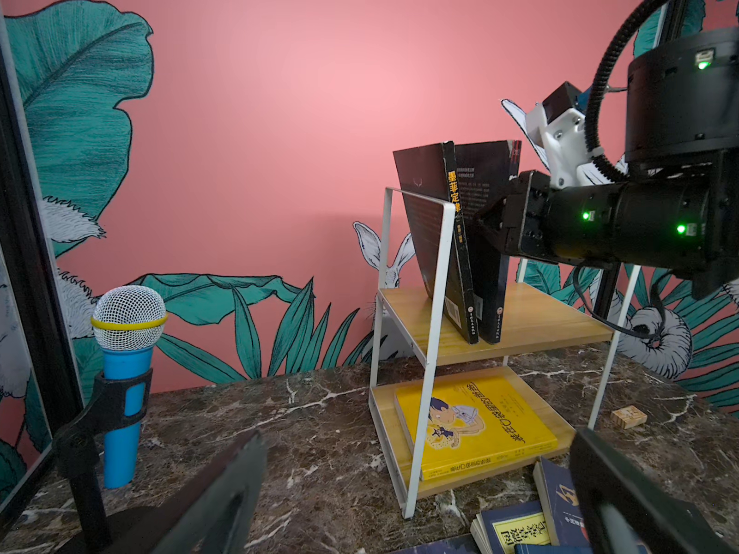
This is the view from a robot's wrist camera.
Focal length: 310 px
Determine the displacement, expressed in the gripper frame, that brings the fingertips to the black orange-lettered book at (455, 201). Roughly is fine. Tell me briefly. -> Estimate: 4 cm right, 1 cm up and 24 cm forward.
